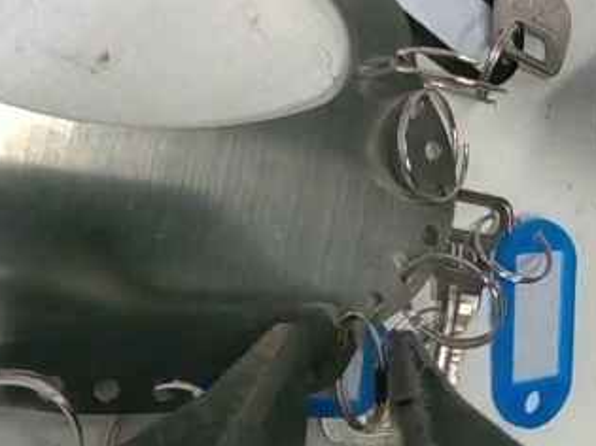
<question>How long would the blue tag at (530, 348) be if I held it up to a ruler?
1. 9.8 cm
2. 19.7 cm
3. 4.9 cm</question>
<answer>3.</answer>
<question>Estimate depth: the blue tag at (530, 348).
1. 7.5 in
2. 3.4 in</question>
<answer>1.</answer>
